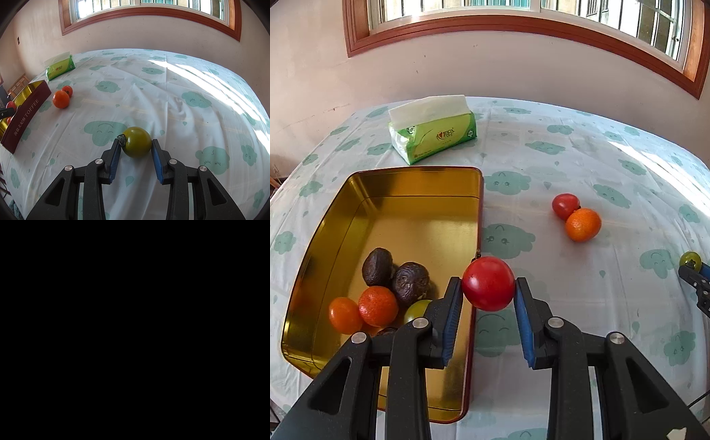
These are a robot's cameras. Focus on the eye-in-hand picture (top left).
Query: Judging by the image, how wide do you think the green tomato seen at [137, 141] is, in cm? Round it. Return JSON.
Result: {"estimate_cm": 3}
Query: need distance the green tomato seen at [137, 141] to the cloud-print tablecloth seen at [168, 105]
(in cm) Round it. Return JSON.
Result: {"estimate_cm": 10}
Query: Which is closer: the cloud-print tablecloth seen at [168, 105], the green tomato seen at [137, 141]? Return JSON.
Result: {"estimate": "green tomato"}
